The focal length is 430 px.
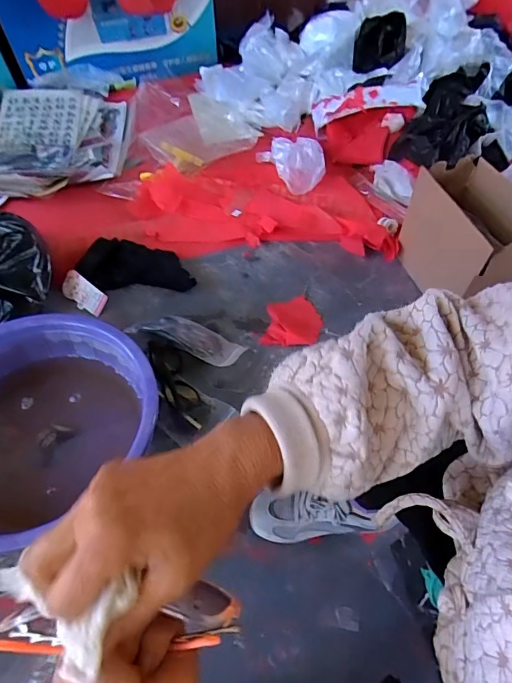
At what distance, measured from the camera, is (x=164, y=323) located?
682 mm

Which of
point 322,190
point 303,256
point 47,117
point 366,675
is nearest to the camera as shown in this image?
point 366,675

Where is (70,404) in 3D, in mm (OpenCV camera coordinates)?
(-243, 86, 593)

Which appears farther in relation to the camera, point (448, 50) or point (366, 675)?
point (448, 50)

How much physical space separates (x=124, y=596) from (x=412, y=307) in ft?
0.797

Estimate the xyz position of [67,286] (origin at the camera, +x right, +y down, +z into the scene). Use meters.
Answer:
(-0.311, -0.089, 0.761)

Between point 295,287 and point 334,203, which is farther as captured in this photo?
point 334,203

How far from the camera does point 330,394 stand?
0.251 metres

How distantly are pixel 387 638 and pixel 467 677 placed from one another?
47.5cm

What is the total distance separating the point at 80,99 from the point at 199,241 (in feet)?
1.637

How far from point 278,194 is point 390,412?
0.696 metres

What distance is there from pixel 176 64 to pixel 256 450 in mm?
1146

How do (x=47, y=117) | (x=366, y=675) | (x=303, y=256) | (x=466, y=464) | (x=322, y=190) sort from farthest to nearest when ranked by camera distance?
(x=47, y=117) > (x=322, y=190) > (x=303, y=256) > (x=366, y=675) > (x=466, y=464)

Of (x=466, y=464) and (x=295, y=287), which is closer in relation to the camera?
(x=466, y=464)

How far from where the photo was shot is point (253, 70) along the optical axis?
3.448 ft

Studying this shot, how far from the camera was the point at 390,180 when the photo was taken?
2.900ft

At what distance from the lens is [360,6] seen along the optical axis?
1.061m

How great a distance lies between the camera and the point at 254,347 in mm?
694

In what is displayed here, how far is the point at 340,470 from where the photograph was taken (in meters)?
0.251

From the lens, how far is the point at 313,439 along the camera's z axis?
25.4 centimetres

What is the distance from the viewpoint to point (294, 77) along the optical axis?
3.355 feet

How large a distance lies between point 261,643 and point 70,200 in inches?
32.75

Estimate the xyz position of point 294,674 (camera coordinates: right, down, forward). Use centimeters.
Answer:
(5.7, 47.3, 58.7)
